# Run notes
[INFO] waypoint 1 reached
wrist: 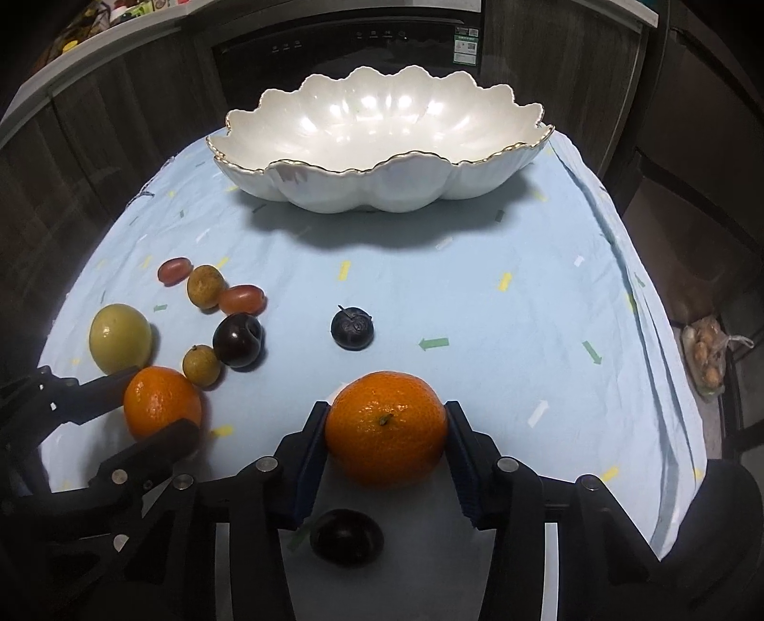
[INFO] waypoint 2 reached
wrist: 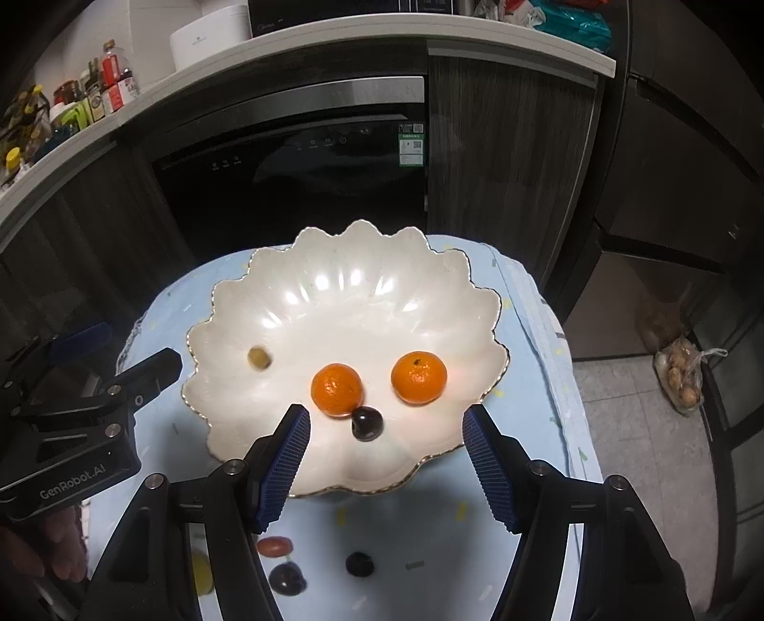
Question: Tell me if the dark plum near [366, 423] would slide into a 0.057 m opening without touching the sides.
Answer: Yes.

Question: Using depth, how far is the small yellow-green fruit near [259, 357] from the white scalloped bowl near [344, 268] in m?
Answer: 0.14 m.

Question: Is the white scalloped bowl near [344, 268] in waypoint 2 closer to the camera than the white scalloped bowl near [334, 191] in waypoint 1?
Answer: No.

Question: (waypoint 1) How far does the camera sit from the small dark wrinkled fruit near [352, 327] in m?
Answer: 0.14 m.

